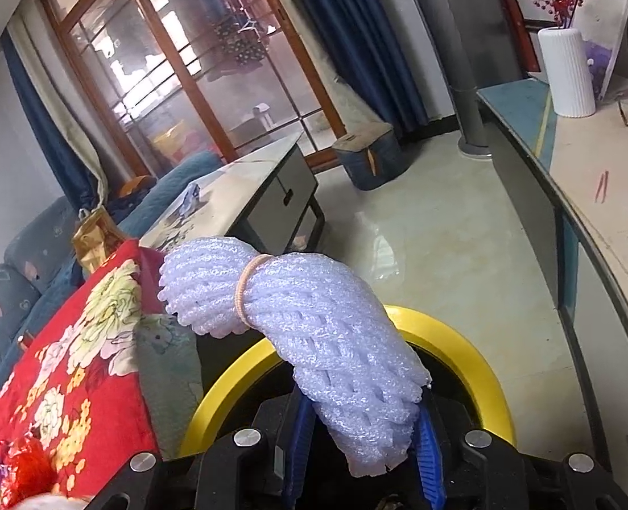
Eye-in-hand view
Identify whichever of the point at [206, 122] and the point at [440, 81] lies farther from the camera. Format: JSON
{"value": "point at [206, 122]"}
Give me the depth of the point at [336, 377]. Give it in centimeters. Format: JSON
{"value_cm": 9}
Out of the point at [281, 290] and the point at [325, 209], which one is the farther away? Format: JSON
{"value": "point at [325, 209]"}
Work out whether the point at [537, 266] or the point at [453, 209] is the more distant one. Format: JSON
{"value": "point at [453, 209]"}
